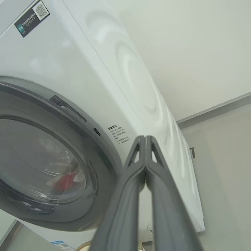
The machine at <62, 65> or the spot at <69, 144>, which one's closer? The machine at <62, 65>.
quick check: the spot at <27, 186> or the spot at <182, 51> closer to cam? The spot at <27, 186>.
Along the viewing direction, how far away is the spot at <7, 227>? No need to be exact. Roughly 43 in.
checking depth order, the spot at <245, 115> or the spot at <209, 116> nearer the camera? The spot at <245, 115>.
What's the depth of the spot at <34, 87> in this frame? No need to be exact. Roughly 13 in.
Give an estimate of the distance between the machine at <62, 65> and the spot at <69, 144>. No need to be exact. Roughly 6 in.
